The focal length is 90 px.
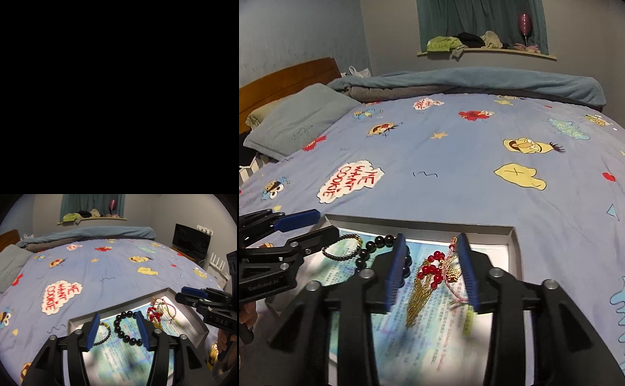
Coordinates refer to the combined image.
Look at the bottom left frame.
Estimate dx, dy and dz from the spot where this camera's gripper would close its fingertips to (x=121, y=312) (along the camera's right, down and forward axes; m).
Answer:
(0.008, 0.015, 0.084)

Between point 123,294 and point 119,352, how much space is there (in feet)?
0.558

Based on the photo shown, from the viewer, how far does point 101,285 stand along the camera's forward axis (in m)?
0.303

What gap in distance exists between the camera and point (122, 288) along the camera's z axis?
29.2 centimetres

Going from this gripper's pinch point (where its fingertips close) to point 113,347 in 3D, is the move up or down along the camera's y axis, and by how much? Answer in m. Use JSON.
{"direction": "down", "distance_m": 0.079}

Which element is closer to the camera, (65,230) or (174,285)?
(174,285)

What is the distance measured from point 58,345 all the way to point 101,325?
0.471ft

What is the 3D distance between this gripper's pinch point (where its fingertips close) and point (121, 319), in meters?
0.085

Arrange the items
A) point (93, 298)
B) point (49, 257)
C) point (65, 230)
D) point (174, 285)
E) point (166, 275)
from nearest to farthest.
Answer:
point (93, 298), point (174, 285), point (166, 275), point (49, 257), point (65, 230)

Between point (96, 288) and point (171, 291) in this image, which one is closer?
point (171, 291)

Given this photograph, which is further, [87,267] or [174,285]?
[87,267]

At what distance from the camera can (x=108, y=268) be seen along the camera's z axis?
1.281 feet

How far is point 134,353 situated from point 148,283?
0.793 feet

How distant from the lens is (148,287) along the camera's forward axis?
0.990 feet

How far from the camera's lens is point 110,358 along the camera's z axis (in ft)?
0.468

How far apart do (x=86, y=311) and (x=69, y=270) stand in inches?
9.66

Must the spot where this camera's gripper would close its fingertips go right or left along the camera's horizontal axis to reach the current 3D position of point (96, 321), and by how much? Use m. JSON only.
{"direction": "left", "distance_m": 0.025}

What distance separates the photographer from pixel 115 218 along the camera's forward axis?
5.343ft

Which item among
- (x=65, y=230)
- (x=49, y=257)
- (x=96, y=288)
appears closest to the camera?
(x=96, y=288)

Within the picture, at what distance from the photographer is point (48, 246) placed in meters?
0.649

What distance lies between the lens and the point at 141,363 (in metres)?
0.132

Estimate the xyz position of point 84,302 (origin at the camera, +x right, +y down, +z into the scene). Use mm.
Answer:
(-96, 32, 242)

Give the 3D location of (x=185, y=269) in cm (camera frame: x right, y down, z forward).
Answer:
(41.9, -13.6, 44.4)

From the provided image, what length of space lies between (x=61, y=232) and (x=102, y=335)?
1.113 metres

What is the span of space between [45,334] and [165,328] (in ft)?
0.978

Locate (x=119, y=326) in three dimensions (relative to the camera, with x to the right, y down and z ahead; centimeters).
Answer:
(0.3, 7.9, 19.9)

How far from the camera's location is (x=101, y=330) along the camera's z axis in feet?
0.618
